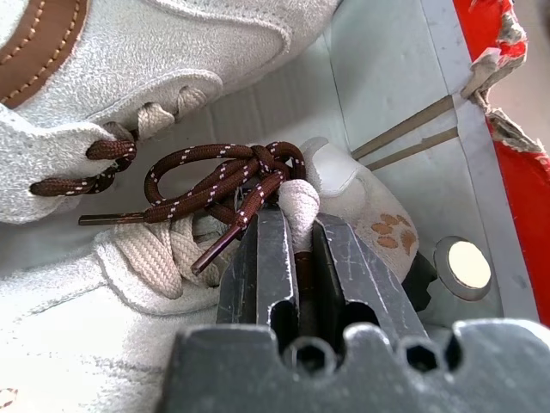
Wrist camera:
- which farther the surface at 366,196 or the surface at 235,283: The surface at 366,196.
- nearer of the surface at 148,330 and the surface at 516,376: The surface at 516,376.
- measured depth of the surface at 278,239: 7.7cm.
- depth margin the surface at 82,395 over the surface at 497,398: 3.8cm.
